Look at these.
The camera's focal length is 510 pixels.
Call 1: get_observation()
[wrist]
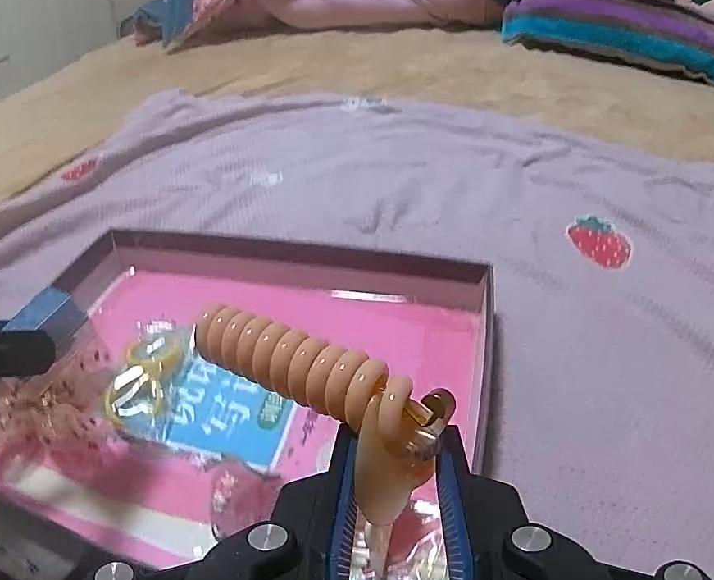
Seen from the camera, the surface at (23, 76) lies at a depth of 1.91 metres.
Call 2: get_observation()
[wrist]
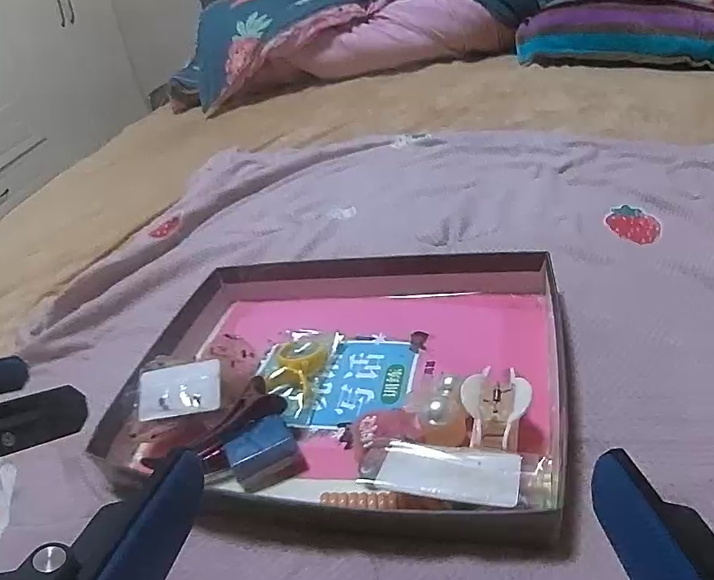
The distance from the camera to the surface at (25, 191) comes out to 2.03 metres.
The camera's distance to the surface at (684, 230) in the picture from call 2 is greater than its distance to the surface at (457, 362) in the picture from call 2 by 0.06 metres.
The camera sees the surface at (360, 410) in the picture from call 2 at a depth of 0.33 metres.
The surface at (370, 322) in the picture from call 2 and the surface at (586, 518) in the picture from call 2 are 0.23 metres apart.
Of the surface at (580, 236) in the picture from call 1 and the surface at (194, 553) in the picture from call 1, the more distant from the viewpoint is the surface at (580, 236) in the picture from call 1.
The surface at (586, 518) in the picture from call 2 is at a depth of 0.22 metres.
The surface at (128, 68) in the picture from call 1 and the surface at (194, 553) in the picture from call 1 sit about 1.27 metres from each other.
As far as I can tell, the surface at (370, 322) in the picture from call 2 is 0.41 metres from the camera.
